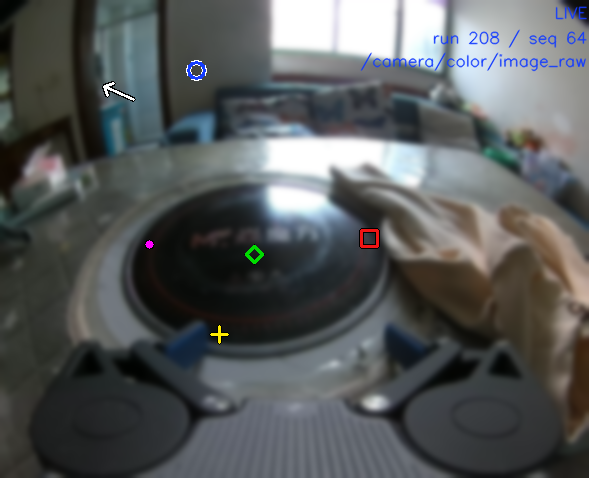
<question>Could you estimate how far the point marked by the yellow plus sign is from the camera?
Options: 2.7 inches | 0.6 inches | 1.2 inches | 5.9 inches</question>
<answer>5.9 inches</answer>
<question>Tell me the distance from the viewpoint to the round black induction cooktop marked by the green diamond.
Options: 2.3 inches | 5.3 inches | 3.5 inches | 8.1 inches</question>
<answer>8.1 inches</answer>
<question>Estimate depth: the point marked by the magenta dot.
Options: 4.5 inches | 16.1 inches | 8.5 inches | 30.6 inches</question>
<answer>8.5 inches</answer>
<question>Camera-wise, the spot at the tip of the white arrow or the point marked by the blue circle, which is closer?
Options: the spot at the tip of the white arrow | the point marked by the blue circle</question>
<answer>the point marked by the blue circle</answer>
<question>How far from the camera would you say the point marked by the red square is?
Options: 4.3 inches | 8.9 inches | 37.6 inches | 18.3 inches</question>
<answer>8.9 inches</answer>
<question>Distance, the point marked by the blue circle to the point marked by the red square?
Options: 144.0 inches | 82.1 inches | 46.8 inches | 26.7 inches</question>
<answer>82.1 inches</answer>
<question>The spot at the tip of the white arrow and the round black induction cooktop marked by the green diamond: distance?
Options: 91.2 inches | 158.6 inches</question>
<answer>158.6 inches</answer>
